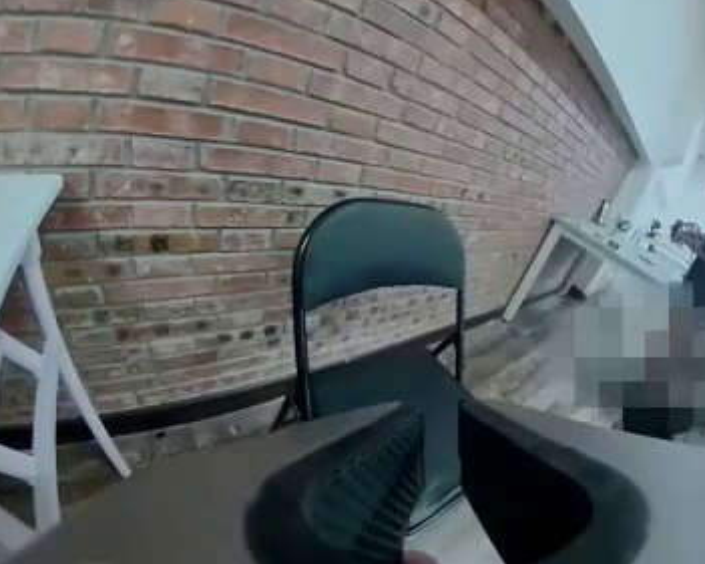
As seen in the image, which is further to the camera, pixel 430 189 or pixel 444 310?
pixel 444 310

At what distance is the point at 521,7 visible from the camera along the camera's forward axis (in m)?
0.560

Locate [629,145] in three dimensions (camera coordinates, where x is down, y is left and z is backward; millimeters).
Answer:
(-1004, -1956, -1462)

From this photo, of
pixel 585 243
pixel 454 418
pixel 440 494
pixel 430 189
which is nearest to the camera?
pixel 440 494

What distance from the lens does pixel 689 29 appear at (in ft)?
2.295

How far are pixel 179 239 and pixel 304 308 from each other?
308mm

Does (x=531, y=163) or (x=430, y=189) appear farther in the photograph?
(x=531, y=163)

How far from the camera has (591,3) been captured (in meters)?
0.468

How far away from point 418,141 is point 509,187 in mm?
539

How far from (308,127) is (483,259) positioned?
3.223 ft

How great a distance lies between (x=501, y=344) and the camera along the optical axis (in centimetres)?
157.3

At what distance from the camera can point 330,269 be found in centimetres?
55.3

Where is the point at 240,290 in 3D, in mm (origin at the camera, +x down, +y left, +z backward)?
(21, 276, -767)

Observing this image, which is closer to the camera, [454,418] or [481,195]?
[454,418]

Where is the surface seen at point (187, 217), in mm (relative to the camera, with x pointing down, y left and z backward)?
(-120, 332, -600)

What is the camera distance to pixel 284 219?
0.707 m

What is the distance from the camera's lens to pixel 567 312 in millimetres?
2104

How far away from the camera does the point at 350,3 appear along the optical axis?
458 millimetres

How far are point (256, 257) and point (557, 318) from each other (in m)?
2.212

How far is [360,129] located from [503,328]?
5.067 feet

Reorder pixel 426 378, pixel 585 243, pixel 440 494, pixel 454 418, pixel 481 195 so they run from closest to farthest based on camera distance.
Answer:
1. pixel 440 494
2. pixel 454 418
3. pixel 426 378
4. pixel 481 195
5. pixel 585 243

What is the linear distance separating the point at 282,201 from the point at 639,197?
2.794 meters

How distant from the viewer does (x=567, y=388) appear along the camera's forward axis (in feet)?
4.520
